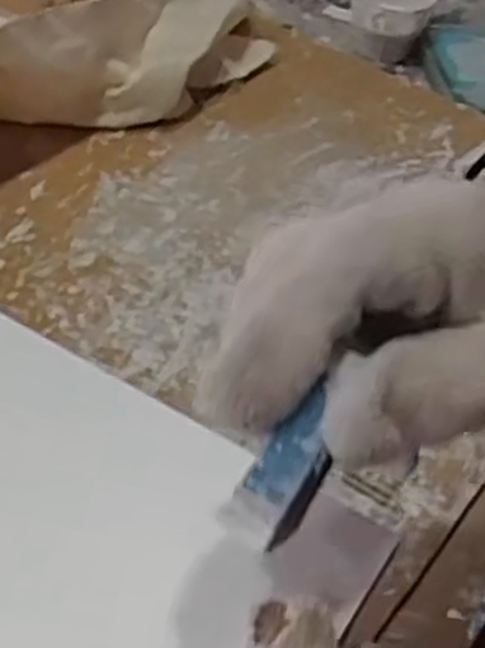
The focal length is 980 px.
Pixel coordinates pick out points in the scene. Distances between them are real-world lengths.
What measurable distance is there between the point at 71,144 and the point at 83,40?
0.067 metres

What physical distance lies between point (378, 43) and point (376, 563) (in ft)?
1.729

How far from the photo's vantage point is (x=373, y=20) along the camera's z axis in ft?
2.375

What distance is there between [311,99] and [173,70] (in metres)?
0.101

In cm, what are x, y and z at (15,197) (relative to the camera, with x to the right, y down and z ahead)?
(-13.3, -7.4, 57.7)

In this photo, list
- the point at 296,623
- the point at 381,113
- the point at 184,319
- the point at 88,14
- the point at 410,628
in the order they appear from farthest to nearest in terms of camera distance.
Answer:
the point at 381,113
the point at 88,14
the point at 184,319
the point at 410,628
the point at 296,623

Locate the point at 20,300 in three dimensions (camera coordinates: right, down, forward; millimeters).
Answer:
(-117, -12, 516)

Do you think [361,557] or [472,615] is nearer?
[361,557]

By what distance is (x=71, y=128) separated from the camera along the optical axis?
2.060 feet

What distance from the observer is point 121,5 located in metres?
0.590

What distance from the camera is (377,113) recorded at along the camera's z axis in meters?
0.675

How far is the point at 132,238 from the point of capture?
0.561 m

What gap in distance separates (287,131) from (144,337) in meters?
0.212

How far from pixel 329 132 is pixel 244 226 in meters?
0.124

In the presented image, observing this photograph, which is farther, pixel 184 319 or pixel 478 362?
pixel 184 319

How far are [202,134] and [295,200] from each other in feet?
0.287

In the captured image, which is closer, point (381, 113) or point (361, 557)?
point (361, 557)

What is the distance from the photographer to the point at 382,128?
0.663 meters

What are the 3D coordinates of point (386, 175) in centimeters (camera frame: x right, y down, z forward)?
(9.2, -9.4, 62.2)

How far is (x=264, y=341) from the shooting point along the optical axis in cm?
23.0

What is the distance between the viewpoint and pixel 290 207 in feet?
1.946

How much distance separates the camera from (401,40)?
74.0 centimetres

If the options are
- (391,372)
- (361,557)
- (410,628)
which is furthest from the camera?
(410,628)
